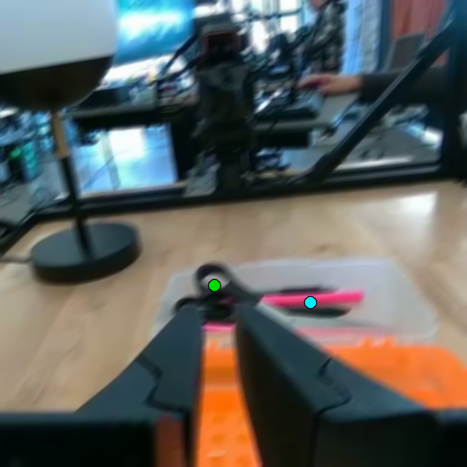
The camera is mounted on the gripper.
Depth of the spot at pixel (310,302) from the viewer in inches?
~16.4 in.
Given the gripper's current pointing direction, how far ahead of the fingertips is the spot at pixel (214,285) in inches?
~12.1 in.
